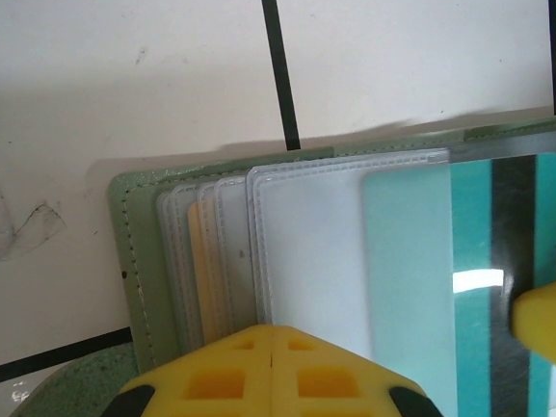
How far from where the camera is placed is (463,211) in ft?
0.34

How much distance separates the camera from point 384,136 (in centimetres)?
11.0

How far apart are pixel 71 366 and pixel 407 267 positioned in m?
0.09

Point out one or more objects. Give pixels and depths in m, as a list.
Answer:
- card holder (138, 242): 0.086 m
- tan card (204, 281): 0.087 m
- teal card (470, 290): 0.108 m

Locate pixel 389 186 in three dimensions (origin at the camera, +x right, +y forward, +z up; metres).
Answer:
(0.028, 0.097, 0.006)

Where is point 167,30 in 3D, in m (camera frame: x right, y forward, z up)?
(-0.026, 0.087, 0.042)

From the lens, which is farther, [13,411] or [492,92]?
[492,92]

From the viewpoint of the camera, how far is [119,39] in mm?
84

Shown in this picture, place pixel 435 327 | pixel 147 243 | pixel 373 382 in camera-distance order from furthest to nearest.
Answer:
1. pixel 435 327
2. pixel 147 243
3. pixel 373 382

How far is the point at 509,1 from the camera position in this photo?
0.12m

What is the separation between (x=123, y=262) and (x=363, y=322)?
62 mm

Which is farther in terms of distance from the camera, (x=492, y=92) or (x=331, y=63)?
(x=492, y=92)

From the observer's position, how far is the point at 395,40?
108 mm

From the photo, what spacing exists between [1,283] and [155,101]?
0.05 meters

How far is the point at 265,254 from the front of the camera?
9.0 centimetres

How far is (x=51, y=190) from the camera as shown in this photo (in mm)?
82

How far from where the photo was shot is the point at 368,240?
0.318 ft

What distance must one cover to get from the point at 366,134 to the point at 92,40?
0.07 metres
